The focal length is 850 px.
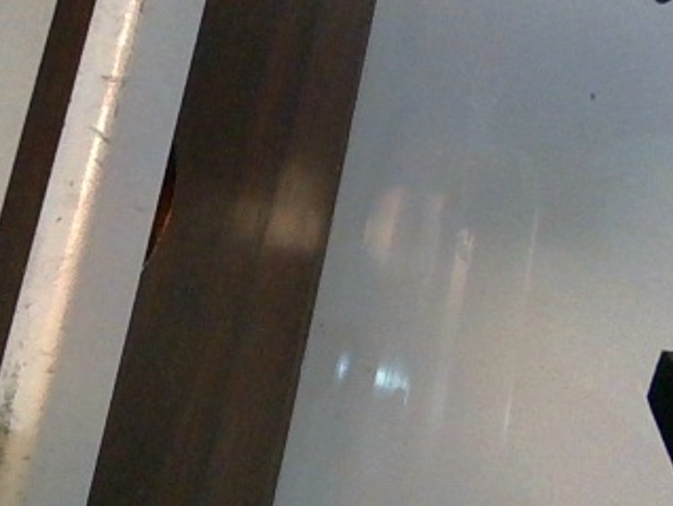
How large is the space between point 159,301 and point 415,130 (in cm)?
12.4

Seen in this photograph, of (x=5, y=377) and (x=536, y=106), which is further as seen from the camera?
(x=536, y=106)

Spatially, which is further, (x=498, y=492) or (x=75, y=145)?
(x=498, y=492)

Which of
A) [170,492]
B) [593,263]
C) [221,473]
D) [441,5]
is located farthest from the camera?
[441,5]

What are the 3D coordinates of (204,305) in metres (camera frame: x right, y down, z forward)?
(-0.029, 0.011, 0.182)

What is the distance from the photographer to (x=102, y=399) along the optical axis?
0.293ft

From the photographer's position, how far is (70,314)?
8.3 centimetres

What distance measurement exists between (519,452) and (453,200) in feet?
0.237

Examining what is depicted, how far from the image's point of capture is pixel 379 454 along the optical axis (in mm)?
243

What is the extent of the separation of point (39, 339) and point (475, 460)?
172 mm

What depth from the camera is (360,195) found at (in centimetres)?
26.3

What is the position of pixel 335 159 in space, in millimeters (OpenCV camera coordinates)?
(-1, -28, 258)

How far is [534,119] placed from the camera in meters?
0.250

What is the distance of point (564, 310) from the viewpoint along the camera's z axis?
0.236 metres

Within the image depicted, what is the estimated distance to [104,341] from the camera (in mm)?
89

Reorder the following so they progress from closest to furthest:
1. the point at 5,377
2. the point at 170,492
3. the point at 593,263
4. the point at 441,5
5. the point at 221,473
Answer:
the point at 5,377, the point at 170,492, the point at 221,473, the point at 593,263, the point at 441,5

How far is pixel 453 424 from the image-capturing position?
23.8 cm

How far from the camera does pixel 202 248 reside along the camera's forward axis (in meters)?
0.178

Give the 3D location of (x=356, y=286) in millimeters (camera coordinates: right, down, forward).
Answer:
(5, 10, 256)

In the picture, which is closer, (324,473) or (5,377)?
(5,377)

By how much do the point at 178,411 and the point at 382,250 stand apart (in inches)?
3.82

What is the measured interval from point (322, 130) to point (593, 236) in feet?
0.260
